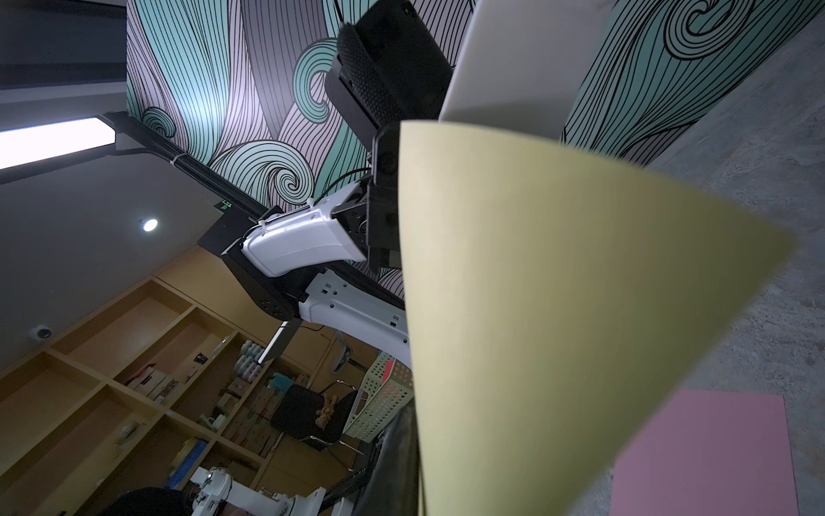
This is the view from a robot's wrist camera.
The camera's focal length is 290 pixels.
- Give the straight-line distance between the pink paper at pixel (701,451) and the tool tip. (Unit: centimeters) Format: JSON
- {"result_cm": 28.1}
